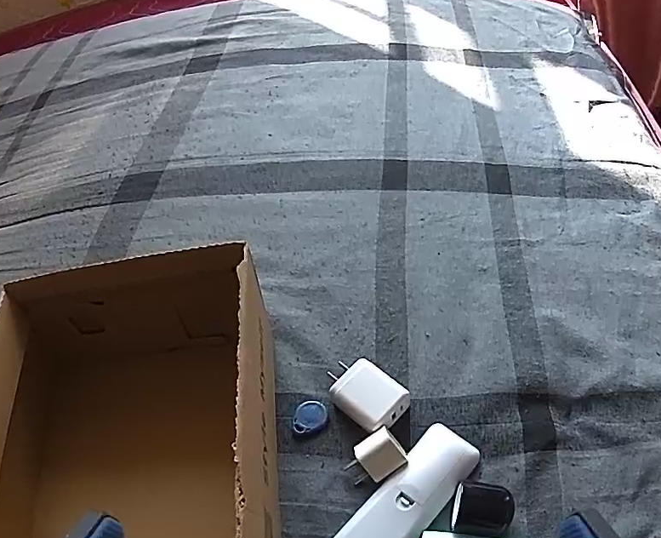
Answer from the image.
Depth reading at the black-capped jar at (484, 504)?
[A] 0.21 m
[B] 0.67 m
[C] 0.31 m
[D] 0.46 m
C

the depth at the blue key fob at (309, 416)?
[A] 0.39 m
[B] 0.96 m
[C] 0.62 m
A

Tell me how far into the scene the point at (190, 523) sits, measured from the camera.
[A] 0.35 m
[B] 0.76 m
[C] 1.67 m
A

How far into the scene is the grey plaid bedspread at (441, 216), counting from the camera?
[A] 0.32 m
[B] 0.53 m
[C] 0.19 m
B

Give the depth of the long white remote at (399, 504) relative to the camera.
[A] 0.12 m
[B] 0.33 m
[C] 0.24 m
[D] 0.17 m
B

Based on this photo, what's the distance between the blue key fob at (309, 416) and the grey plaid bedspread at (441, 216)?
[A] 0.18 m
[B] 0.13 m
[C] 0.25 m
C

